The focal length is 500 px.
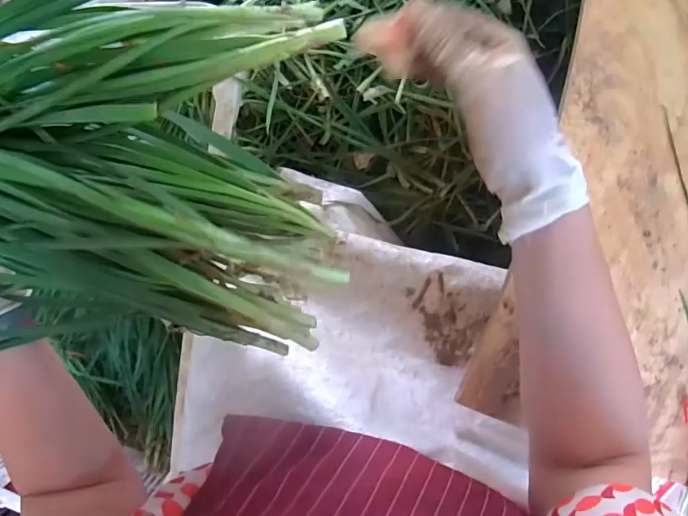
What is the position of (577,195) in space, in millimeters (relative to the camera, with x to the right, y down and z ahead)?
(123, -30, 241)

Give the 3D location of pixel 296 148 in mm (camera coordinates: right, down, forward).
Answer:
(-60, -140, 626)

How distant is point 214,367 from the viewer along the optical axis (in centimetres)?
39.2

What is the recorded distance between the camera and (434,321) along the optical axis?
41.2 cm

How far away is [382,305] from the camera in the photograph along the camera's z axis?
0.42 metres

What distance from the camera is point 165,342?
659mm

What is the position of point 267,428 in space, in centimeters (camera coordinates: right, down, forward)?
(-4.4, 10.4, 29.1)

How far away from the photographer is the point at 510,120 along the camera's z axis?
0.23 m

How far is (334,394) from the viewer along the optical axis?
33.9cm

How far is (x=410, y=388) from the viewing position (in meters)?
0.36

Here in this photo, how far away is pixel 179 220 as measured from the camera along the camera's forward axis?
7.39 inches

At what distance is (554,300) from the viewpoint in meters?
0.26
